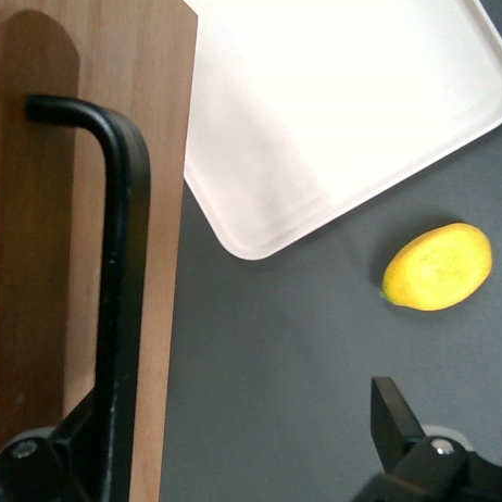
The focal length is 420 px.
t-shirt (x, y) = not found
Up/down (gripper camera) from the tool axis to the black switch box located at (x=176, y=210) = not found
gap fingertips the black handle located at (x=124, y=252) = 7.5 centimetres
